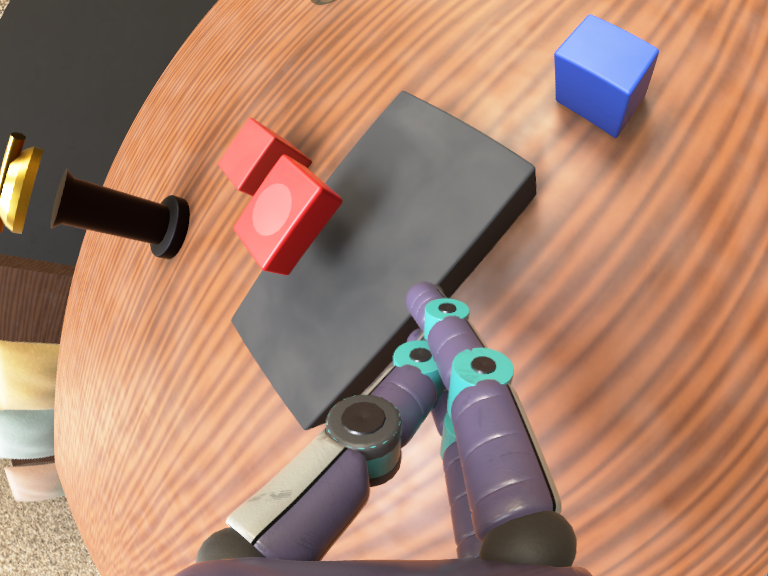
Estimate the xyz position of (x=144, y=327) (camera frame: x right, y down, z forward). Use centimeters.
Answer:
(-28.8, 4.8, 33.1)

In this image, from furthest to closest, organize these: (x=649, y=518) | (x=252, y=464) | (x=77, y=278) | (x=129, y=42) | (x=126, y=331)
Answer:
1. (x=129, y=42)
2. (x=77, y=278)
3. (x=126, y=331)
4. (x=252, y=464)
5. (x=649, y=518)

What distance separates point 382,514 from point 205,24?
2.373 ft

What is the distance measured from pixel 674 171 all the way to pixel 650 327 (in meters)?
0.089

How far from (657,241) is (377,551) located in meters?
0.255

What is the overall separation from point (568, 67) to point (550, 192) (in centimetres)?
6.9

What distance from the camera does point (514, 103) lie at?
0.568 ft

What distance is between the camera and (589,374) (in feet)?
0.471

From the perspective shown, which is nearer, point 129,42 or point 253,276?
point 253,276

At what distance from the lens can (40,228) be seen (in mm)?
1062

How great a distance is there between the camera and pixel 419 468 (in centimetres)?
17.6

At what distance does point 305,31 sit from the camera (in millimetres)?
268

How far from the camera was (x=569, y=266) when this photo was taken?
154mm

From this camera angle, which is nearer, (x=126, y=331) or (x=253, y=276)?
(x=253, y=276)

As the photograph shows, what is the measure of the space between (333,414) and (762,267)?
0.226 meters

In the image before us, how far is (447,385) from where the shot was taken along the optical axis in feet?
0.266

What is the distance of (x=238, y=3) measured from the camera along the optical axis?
36.2 cm

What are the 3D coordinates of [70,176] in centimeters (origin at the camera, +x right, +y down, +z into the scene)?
(-27.4, -9.8, 19.0)

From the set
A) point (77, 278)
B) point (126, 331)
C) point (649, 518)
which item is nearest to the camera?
point (649, 518)

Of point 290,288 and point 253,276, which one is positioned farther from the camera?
point 253,276

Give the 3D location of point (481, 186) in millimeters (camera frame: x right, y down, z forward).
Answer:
(44, -46, 143)

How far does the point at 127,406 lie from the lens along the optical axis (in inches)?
13.76

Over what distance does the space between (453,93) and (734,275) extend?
0.669ft
